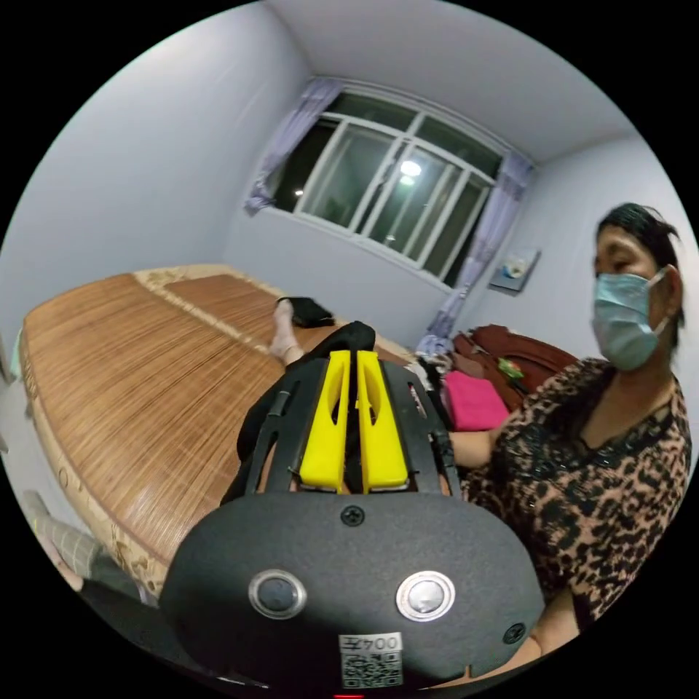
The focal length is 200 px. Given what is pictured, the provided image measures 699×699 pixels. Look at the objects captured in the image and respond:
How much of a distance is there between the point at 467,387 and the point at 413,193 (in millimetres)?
3508

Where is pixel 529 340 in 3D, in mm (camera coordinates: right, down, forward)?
(2023, -180, 1819)

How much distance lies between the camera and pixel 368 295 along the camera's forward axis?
11.474 feet

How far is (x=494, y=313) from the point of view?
9.216 ft

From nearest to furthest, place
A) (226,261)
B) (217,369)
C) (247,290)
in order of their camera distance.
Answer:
(217,369) < (247,290) < (226,261)

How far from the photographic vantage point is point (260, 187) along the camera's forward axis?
2751mm

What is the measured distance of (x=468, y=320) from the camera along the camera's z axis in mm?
3458

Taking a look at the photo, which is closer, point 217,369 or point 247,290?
point 217,369

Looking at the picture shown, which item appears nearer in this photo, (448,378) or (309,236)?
(448,378)

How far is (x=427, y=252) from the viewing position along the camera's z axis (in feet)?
10.659

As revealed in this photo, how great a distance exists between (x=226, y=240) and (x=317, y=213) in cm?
187.0

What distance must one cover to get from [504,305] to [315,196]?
12.237 ft

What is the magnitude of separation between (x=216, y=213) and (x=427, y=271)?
3.936 metres

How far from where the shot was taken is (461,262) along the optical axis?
10.635 ft

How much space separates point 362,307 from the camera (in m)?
3.580

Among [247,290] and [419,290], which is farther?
[419,290]

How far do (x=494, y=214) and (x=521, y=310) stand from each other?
1.902m

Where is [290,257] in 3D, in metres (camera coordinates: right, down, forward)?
(-1.103, -1.764, 3.337)

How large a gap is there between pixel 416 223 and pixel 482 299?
1.811 m

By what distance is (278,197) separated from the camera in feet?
9.919

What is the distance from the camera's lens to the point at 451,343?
326.8 centimetres

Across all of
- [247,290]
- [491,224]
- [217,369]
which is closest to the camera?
[217,369]

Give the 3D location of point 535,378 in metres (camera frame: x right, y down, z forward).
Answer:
(1.825, 0.227, 1.551)
